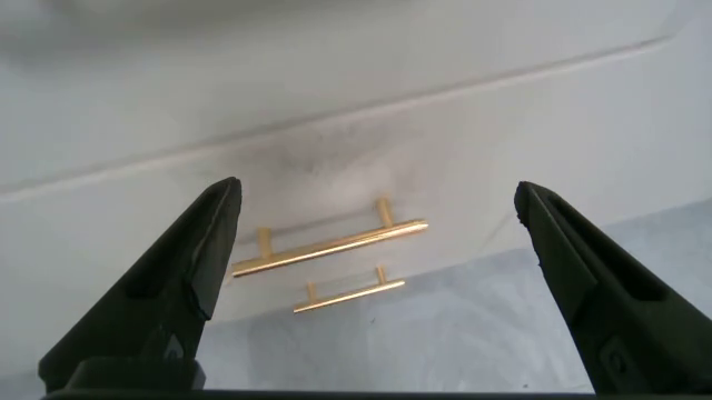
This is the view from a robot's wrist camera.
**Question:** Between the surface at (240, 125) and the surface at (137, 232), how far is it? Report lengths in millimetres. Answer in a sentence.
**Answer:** The surface at (240, 125) lies at a distance from the surface at (137, 232) of about 149 mm.

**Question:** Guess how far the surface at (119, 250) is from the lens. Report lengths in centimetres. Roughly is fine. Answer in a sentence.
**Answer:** The distance from the camera to the surface at (119, 250) is 31 cm.

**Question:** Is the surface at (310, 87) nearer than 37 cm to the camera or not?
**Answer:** Yep.

